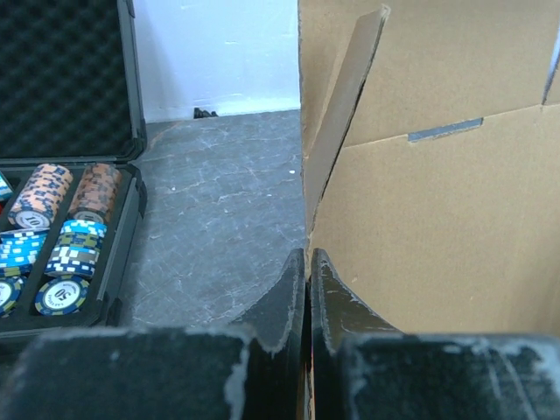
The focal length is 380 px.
Q: Point <206, 262> is how far from the camera (centimeters)?
A: 42.4 cm
Q: From the camera, how far is point <358, 263> (centimeters)?
A: 18.8 cm
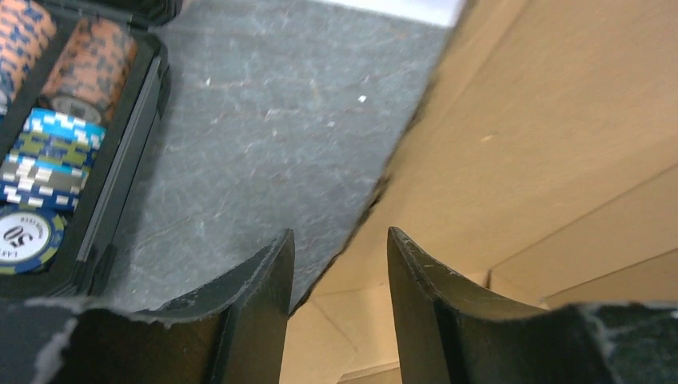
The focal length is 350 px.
Q: Point <113, 47> is how far from the camera (centimeters)?
A: 23.4 cm
Q: From the camera, how far is point <344, 294> (centimeters)?
A: 27.3 cm
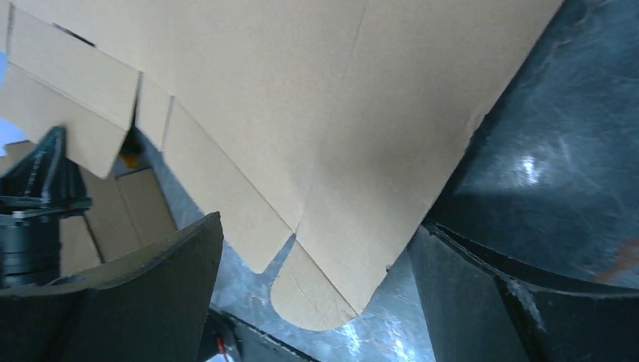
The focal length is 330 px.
Q: Point <435, 308> is how far from the camera (centimeters)?
A: 11.3 cm
Q: From the camera, how far is point <604, 229> (centimeters)?
A: 9.5 cm
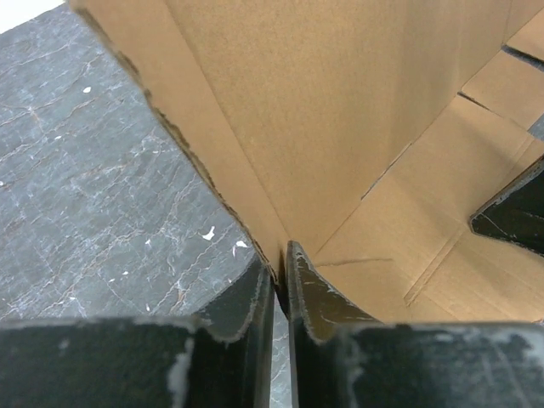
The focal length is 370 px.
Q: Point <314, 279> is how far from the camera (centimeters)?
A: 10.5 cm
Q: From the camera, how far is point <507, 147> (centimeters)?
A: 25.4 cm
